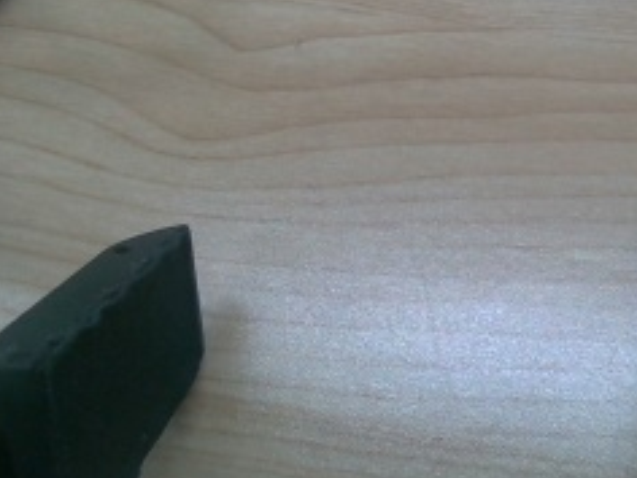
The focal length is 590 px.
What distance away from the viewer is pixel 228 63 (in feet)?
0.44

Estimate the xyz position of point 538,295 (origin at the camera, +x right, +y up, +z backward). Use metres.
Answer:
(0.040, -0.010, -0.103)

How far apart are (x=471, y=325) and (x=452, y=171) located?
0.03 meters

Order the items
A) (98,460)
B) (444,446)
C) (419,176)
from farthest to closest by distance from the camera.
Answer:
1. (419,176)
2. (444,446)
3. (98,460)

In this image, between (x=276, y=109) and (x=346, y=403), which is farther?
(x=276, y=109)

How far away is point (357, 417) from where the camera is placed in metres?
0.10

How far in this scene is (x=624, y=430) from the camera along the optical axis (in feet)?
0.30

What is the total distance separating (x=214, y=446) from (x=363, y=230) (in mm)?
45

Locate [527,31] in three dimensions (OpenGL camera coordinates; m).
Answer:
(0.048, 0.048, -0.127)

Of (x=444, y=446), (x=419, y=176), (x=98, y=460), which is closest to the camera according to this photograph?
(x=98, y=460)

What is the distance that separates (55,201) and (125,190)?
1.4cm

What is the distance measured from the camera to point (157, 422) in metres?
0.08

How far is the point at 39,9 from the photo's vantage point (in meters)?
0.15

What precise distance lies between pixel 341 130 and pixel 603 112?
2.20 inches

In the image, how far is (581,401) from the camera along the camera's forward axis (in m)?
0.10

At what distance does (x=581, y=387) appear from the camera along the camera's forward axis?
0.10 m

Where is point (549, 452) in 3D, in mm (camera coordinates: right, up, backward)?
(38, -35, -92)

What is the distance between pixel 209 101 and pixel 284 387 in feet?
0.21

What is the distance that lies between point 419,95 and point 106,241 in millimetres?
69

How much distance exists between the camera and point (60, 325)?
6.7cm

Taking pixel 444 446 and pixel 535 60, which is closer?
pixel 444 446

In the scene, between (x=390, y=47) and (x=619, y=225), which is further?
(x=390, y=47)

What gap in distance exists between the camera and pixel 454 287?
0.11 m
